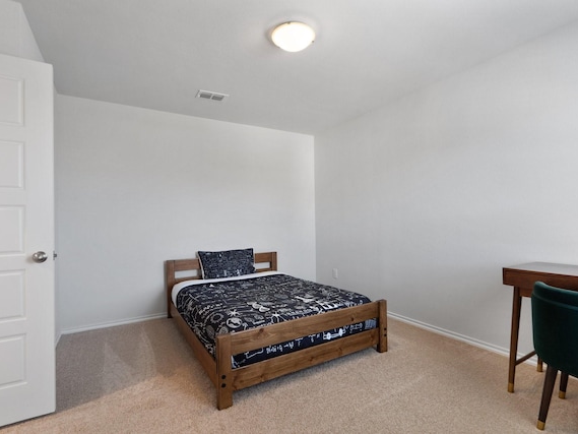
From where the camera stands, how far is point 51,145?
1857mm

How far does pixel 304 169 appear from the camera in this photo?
4725 millimetres

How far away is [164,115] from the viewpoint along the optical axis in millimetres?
3684

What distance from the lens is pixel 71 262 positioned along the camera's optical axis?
3.20 meters

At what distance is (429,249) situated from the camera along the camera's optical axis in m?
3.09

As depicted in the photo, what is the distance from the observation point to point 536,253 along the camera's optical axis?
90.3 inches

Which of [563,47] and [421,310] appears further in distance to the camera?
[421,310]

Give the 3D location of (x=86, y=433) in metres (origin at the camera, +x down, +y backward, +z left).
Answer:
(1.20, -1.65, 1.12)

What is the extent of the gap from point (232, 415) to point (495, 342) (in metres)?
2.25

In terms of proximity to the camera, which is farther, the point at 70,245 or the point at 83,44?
the point at 70,245

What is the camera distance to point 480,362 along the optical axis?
93.1 inches

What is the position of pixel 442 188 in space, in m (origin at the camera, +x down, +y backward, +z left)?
(-0.29, -2.96, -1.54)

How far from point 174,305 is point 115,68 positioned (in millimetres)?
2438

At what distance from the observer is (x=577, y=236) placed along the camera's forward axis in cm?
209

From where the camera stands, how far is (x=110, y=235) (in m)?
3.38

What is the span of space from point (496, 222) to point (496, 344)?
1.05 meters

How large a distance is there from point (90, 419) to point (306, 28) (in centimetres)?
285

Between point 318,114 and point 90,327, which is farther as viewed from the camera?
point 318,114

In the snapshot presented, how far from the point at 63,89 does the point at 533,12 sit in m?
4.14

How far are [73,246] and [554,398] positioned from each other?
432cm

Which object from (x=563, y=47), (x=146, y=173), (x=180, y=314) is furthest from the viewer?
(x=146, y=173)

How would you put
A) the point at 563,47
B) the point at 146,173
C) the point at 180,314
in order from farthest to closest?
the point at 146,173, the point at 180,314, the point at 563,47

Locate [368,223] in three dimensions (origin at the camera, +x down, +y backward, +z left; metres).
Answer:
(0.08, -3.80, -1.02)
